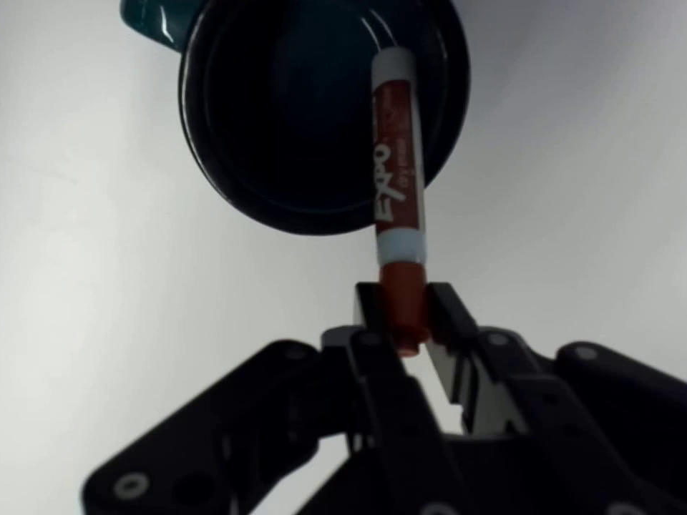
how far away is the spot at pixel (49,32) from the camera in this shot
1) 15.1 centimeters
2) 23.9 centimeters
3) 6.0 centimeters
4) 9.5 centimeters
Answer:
2
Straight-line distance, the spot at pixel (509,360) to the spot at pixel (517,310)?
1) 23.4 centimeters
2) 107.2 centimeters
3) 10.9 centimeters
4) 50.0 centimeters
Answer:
1
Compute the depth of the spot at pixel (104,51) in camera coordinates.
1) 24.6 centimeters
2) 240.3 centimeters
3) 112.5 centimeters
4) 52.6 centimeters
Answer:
1
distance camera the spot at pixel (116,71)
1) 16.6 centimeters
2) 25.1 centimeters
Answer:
2
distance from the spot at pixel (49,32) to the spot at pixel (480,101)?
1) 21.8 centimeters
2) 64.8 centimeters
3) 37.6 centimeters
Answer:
1
